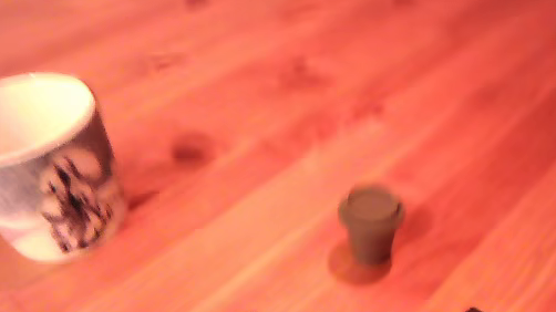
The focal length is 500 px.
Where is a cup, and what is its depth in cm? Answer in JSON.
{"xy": [43, 167], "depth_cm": 25.0}
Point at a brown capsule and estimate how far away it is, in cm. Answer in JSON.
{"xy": [370, 222], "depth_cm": 25.6}
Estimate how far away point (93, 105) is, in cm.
27.4
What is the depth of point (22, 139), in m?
0.307
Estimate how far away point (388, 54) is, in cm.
46.1
